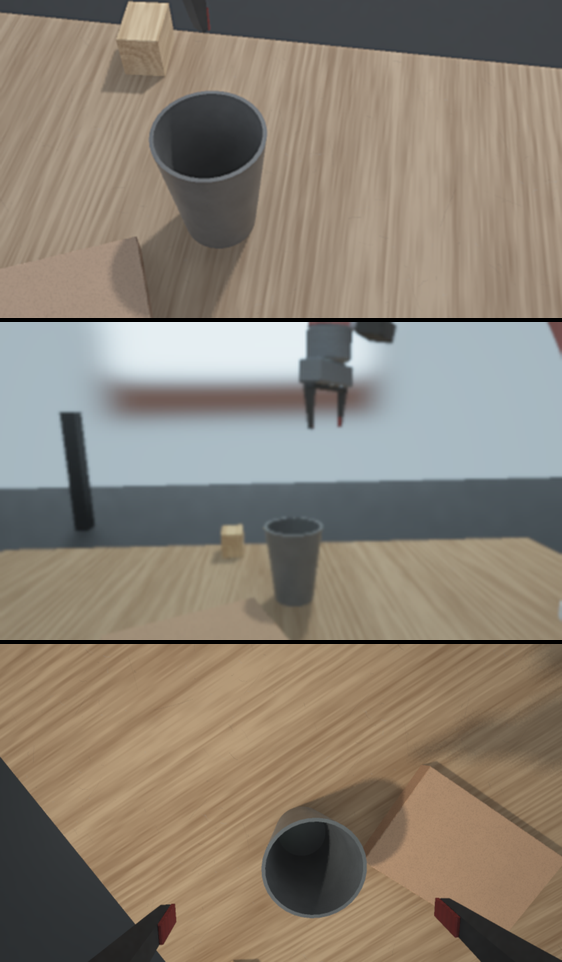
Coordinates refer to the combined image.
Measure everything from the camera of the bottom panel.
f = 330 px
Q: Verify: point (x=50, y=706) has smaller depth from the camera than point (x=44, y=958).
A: yes
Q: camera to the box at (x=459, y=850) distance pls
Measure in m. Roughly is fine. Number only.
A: 0.36
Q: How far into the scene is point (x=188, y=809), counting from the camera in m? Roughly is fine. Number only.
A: 0.37
